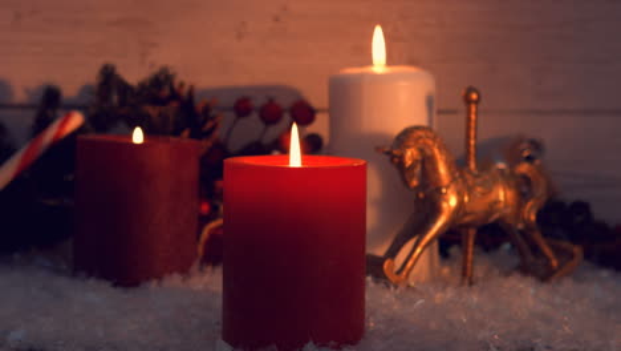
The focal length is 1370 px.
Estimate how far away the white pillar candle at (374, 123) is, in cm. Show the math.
Opposite edges: (377, 25), (382, 255)
Physical size ≈ 14.4 cm
Size in pixels = √((382 - 377)² + (255 - 25)²) = 230 px
Distance = focal length · physical size / size in pixels = 1370 · 14.4 / 230 = 85.8 cm
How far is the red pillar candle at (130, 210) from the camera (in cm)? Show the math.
Opposite edges: (128, 135), (128, 285)
Physical size ≈ 9.2 cm
Size in pixels = 285 - 135 = 150 px
Distance = focal length · physical size / size in pixels = 1370 · 9.2 / 150 = 84.0 cm
